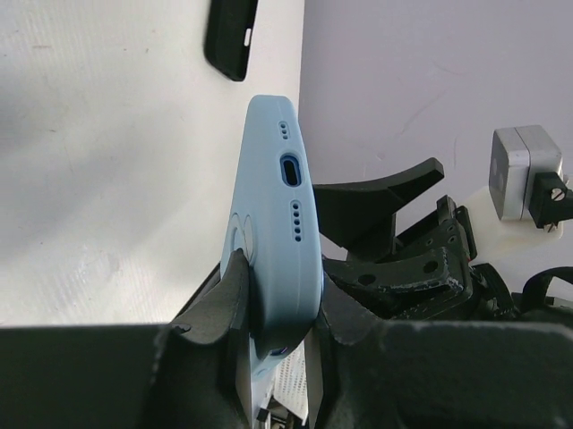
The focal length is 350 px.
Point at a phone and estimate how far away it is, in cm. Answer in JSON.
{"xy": [273, 221], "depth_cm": 9.5}
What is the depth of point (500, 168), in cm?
18.9
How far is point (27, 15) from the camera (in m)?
0.173
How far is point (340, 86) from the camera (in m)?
0.671
